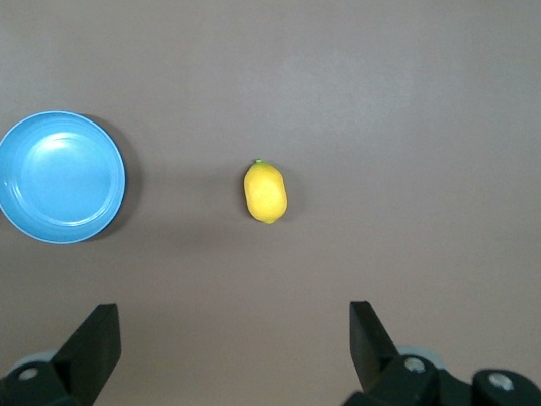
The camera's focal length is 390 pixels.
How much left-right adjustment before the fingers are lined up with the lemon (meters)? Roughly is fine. Right by 0.02 m.
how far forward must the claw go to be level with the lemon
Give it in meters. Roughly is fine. 0.38 m.
